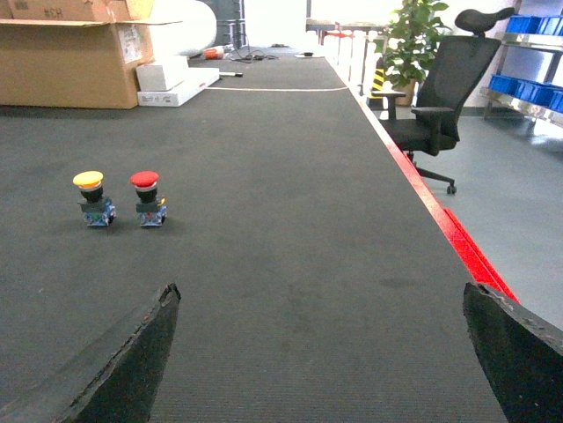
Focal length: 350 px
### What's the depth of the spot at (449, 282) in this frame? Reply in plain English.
The distance between the lens and the spot at (449, 282) is 438 mm.

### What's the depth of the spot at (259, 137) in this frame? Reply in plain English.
The distance between the lens and the spot at (259, 137) is 913 mm.

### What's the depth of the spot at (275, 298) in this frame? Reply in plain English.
The distance between the lens and the spot at (275, 298) is 409 mm.

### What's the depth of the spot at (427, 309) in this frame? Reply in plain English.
The distance between the lens and the spot at (427, 309) is 398 mm.

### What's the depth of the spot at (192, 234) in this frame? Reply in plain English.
The distance between the lens and the spot at (192, 234) is 518 mm.

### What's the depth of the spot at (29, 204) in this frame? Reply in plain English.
The distance between the lens and the spot at (29, 204) is 592 mm.

